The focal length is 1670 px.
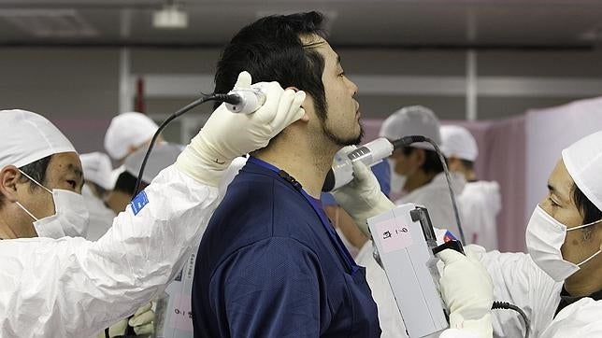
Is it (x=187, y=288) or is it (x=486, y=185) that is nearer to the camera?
(x=187, y=288)

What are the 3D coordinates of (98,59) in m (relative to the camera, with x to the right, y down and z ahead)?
(-1.15, -0.62, 9.48)

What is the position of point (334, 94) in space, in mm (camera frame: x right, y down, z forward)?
(58, -130, 2910)

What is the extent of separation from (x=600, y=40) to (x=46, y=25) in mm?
2993

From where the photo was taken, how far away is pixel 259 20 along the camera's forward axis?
300 cm

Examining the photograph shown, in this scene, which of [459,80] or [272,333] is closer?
[272,333]

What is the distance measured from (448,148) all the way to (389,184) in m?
2.81

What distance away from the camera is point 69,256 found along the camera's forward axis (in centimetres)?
279

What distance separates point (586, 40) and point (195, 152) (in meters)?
6.84

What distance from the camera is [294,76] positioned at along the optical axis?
2844mm

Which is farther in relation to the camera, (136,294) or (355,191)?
(355,191)

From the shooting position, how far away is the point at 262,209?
2.67 meters

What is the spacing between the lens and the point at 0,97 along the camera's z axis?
370 inches

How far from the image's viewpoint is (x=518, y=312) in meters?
3.32

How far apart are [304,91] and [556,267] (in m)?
0.71

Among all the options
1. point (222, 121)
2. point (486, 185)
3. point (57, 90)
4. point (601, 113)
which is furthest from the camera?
point (57, 90)

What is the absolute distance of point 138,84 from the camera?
9.17 m

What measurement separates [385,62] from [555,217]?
21.0 ft

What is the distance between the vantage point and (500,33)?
8.69m

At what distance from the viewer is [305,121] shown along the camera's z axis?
9.36 feet

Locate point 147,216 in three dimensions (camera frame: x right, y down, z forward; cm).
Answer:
(-24, 7, 262)

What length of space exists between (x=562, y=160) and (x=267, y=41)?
0.70 m

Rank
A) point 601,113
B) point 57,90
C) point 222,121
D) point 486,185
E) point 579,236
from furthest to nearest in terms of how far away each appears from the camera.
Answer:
1. point 57,90
2. point 486,185
3. point 601,113
4. point 579,236
5. point 222,121
